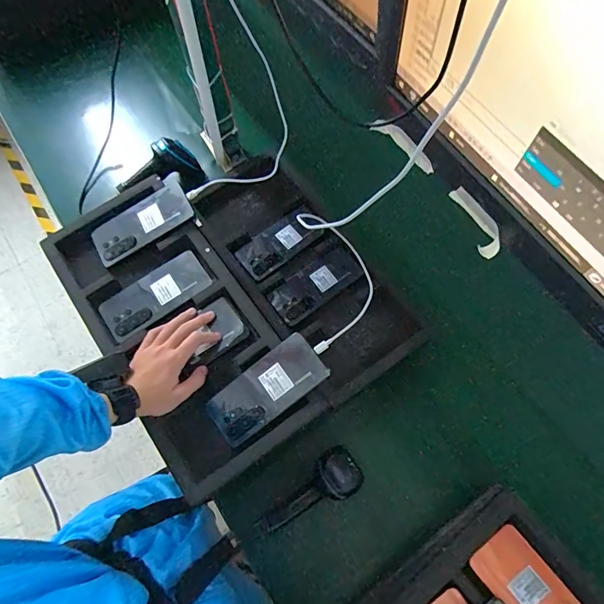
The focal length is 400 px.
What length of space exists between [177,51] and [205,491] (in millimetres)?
899

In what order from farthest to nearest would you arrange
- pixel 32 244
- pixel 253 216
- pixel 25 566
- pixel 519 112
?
pixel 32 244, pixel 253 216, pixel 25 566, pixel 519 112

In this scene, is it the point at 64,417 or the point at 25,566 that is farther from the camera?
the point at 64,417

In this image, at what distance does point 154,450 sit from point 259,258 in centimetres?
100.3

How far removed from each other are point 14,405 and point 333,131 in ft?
2.00

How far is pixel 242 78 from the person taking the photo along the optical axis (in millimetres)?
756

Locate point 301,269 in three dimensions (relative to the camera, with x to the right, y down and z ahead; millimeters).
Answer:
(-1, -60, 747)

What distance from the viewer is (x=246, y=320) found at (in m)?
0.61

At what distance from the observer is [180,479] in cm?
51.8

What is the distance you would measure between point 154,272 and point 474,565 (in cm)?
62.8

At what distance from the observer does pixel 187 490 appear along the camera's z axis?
51.0cm

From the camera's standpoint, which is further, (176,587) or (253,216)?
(253,216)

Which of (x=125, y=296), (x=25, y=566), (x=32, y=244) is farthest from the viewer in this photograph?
(x=32, y=244)

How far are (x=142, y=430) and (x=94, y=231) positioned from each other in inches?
37.08

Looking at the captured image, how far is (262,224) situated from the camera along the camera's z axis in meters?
0.79

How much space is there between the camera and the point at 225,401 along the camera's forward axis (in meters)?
0.56

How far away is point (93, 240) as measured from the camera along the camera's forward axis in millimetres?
672

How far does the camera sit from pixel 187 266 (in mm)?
657

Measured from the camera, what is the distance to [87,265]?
65.9 cm

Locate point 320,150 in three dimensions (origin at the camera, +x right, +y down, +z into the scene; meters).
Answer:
(0.033, -0.271, 0.733)

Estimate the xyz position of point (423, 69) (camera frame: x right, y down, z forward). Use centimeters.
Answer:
(7.8, -14.9, 26.5)

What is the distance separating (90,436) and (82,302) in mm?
272

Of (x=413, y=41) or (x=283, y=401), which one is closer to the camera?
(x=413, y=41)
